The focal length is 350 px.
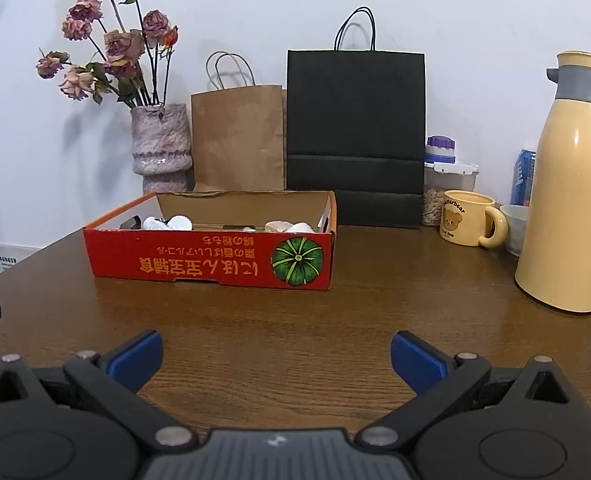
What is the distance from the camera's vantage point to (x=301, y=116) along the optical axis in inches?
23.94

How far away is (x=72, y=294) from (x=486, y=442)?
1.505ft

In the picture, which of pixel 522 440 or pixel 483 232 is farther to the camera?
pixel 483 232

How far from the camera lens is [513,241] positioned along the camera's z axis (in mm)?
488

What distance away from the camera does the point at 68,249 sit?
52.3cm

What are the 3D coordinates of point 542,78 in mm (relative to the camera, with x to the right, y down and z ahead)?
(558, -365, 580)

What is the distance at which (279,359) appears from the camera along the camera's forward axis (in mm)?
285

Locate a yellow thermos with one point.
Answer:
[579,192]

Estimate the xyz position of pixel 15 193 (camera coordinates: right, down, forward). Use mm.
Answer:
(-947, -168, 908)

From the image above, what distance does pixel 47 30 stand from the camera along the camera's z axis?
704 millimetres

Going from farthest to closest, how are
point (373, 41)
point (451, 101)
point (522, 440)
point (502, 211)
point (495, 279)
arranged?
point (451, 101)
point (373, 41)
point (502, 211)
point (495, 279)
point (522, 440)

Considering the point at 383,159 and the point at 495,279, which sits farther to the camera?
the point at 383,159

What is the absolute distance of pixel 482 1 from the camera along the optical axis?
1.802ft

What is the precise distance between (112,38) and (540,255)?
75.2cm

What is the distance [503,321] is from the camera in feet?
1.069

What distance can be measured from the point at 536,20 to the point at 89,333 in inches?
38.97

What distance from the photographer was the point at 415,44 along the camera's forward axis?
24.40 inches

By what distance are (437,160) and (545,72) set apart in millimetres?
383
